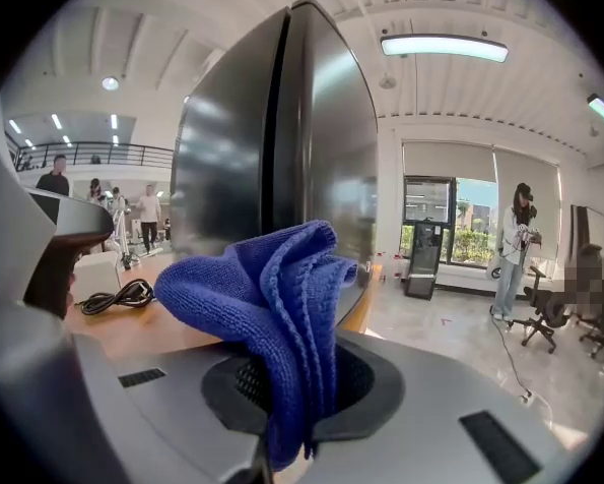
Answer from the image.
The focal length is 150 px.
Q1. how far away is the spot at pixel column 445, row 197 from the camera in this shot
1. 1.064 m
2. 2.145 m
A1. 2

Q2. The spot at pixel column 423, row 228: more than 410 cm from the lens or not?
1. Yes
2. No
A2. 2

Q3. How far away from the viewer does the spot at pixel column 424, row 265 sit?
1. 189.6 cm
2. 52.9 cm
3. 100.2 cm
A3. 1

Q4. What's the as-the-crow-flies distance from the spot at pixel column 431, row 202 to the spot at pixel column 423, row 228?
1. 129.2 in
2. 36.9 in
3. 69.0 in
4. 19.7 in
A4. 2

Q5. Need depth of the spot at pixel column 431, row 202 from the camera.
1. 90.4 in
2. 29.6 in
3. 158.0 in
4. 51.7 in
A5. 1

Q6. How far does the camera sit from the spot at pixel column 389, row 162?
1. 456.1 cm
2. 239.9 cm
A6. 2

